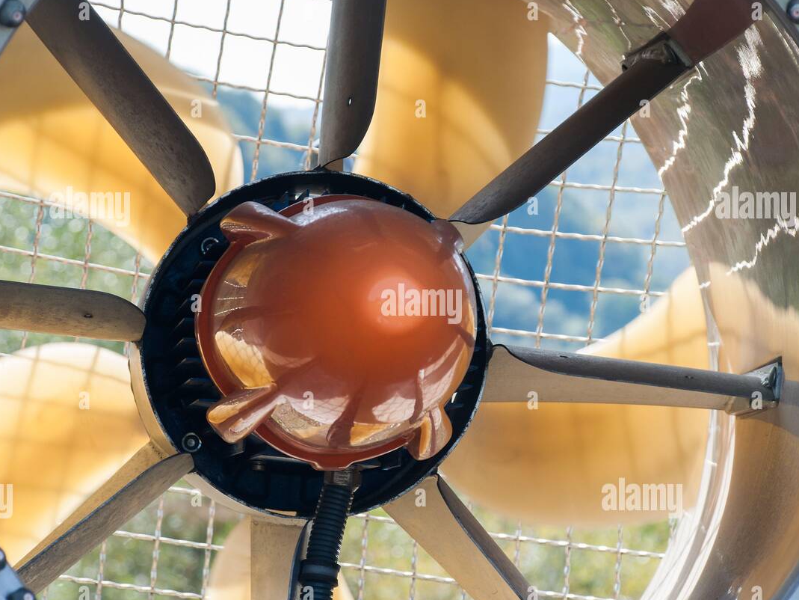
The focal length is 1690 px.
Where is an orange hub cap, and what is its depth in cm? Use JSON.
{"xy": [336, 329], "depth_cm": 128.3}
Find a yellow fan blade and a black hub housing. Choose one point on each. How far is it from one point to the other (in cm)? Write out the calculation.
Yellow fan blade: pixel (84, 144), depth ≈ 188.6 cm
Black hub housing: pixel (200, 393), depth ≈ 145.1 cm
Difference across the image ≈ 32.3 cm
Depth difference = 188.6 − 145.1 = 43.5 cm
Total distance = √(difference across the image² + depth difference²) = √(32.3² + 43.5²) = 54.2 cm
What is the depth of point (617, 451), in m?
1.969
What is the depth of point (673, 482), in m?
1.952
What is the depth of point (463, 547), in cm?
157.6
